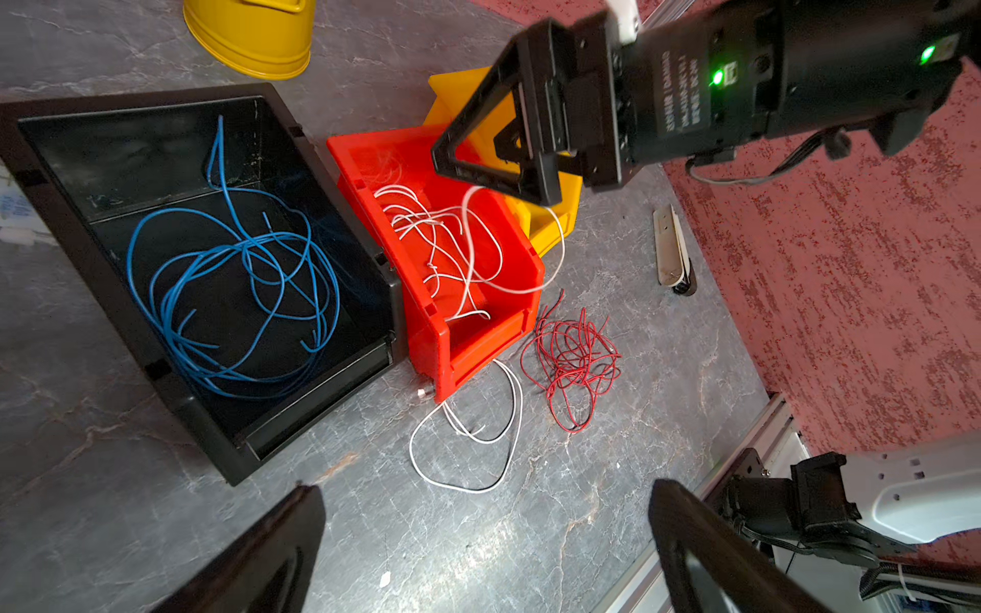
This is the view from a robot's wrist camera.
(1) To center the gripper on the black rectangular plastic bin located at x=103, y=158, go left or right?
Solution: Left
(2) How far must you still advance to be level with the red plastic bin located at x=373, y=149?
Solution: 20.1 cm
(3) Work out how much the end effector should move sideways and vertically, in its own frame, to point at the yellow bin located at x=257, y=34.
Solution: 17.7 cm left; 14.2 cm up
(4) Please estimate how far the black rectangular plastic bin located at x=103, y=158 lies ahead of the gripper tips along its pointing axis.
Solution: 12.9 cm
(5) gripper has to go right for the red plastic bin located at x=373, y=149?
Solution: No
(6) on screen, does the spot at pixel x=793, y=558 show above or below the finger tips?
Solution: Below
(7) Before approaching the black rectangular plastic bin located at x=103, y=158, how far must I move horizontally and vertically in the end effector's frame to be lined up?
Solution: 19.9 cm left; 7.1 cm up
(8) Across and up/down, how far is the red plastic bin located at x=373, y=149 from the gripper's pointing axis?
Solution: 8.0 cm left; 6.9 cm up
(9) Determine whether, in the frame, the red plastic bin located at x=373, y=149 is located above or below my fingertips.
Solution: Above
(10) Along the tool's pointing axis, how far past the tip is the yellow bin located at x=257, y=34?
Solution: 26.2 cm
